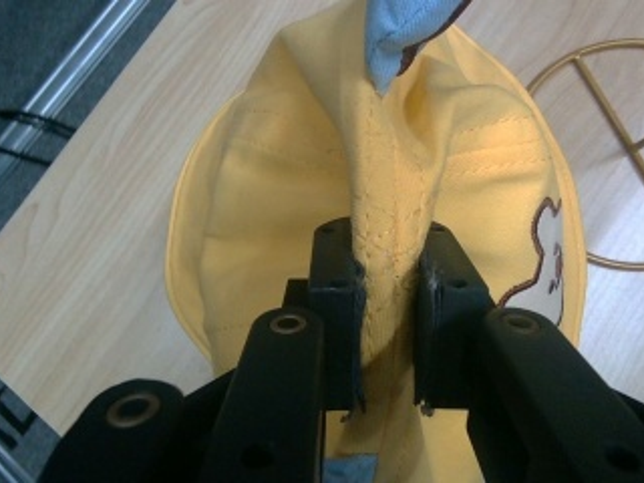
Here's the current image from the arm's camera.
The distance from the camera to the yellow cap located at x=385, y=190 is 89 mm.
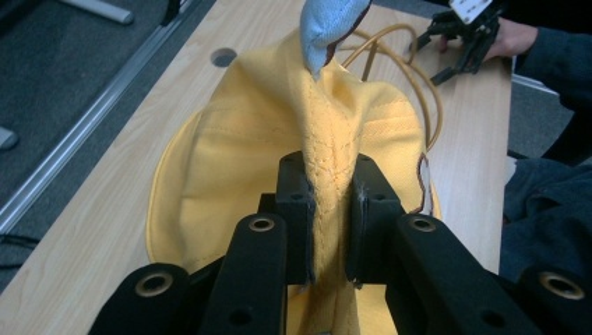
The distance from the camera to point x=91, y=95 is 1310 mm.
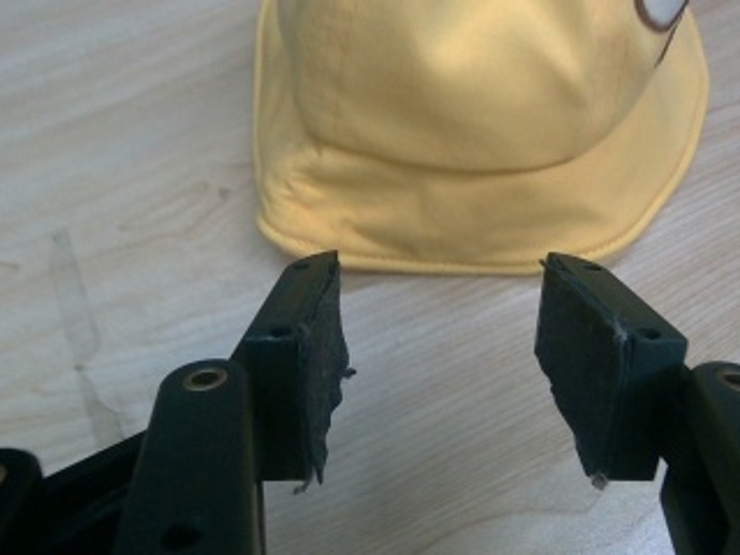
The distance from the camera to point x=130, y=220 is 198 mm.
